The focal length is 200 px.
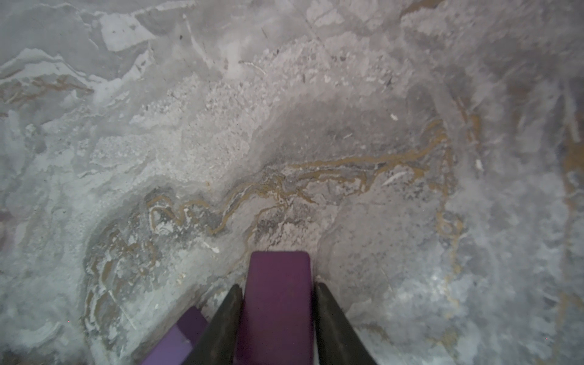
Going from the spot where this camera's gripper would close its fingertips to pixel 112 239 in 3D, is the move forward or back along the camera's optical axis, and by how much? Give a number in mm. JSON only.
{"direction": "forward", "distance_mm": 27}

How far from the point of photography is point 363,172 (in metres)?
0.091

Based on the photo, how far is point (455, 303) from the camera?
8.6 cm

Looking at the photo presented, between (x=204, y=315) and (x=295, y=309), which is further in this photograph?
(x=204, y=315)

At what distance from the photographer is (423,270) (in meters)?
0.088

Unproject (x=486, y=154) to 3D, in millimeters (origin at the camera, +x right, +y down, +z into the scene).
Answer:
(83, -9, 82)

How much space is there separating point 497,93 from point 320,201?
80 mm

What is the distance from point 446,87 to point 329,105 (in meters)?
0.047

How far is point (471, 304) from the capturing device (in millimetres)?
85

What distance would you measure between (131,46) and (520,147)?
0.620 feet

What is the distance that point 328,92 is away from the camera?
3.67 inches

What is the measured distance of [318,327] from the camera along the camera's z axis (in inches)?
3.13

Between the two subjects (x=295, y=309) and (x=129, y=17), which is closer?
(x=295, y=309)

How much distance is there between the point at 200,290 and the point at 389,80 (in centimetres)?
13.4

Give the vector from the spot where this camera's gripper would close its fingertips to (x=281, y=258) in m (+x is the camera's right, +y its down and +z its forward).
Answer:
(0.000, -0.016, 0.000)

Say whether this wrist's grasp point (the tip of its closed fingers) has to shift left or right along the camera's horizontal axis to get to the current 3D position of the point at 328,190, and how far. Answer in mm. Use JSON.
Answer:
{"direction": "right", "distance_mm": 22}

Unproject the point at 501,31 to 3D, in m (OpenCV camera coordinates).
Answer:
(0.086, -0.054, 0.079)

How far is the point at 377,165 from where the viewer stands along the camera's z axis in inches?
3.55

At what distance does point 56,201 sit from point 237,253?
0.413 feet

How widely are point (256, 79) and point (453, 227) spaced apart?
0.107 m

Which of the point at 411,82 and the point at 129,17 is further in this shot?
the point at 129,17

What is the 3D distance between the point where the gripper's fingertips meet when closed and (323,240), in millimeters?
31

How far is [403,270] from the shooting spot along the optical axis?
0.090 m

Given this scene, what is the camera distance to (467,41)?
8.2 centimetres

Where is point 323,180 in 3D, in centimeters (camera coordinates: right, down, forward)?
(2.0, 0.0, 9.5)
